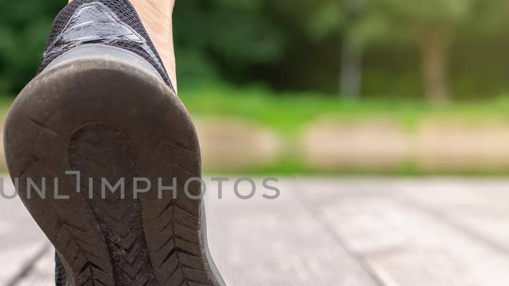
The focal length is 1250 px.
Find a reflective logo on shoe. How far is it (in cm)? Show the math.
Location: (98, 32)
Endpoints: (64, 28), (146, 39)
Size in the image = sqrt((146 - 64)**2 + (39 - 28)**2) = 83 px
True size ~ 3.8 cm
Distance = focal length * true size / size in the image = 1250 * 3.8 / 83 = 57.2 cm
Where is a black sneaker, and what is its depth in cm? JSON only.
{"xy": [119, 210], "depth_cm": 54.7}
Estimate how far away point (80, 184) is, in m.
0.542
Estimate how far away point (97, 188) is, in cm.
54.3
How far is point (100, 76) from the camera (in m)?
0.522
